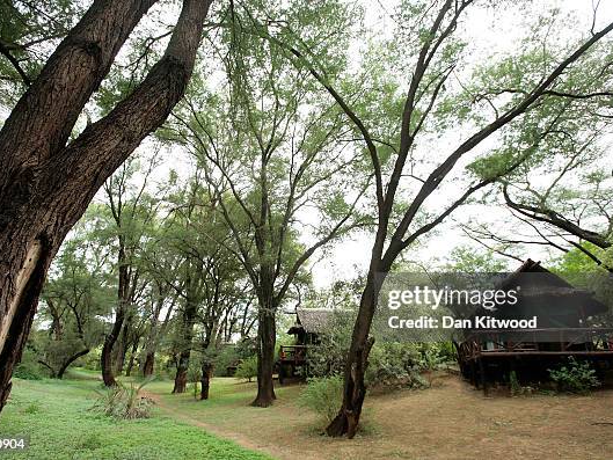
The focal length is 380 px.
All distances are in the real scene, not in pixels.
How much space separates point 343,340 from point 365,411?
13.7 feet

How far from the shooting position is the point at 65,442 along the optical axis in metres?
6.15

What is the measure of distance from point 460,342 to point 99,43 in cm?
1365

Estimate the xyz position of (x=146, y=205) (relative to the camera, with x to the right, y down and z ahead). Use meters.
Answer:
(-8.44, -1.28, 20.19)

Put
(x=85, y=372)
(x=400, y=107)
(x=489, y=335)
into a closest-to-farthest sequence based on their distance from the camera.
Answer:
1. (x=400, y=107)
2. (x=489, y=335)
3. (x=85, y=372)

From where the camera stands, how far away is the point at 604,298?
39.0ft

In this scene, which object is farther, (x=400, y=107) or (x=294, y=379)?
(x=294, y=379)

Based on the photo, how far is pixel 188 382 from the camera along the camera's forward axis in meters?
21.0

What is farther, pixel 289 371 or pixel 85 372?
pixel 85 372

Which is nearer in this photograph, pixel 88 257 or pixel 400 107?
pixel 400 107

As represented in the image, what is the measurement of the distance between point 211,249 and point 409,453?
1065 centimetres

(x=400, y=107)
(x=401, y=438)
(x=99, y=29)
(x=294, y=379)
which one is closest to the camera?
(x=99, y=29)

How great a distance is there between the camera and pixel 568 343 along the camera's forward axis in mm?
11400

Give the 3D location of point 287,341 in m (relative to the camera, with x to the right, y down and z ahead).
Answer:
(-1.16, 6.96, 23.83)

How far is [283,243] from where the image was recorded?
14315mm

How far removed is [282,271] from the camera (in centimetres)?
1640

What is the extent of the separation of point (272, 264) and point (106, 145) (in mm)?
11362

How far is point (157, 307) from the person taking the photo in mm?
22078

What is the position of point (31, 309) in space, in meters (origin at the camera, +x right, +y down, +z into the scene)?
(-1.55, 0.45, 2.17)

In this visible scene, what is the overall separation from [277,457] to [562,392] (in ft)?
26.8

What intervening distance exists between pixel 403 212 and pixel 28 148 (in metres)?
10.9

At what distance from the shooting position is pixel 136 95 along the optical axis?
2810 mm

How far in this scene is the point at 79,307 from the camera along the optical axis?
2128 cm
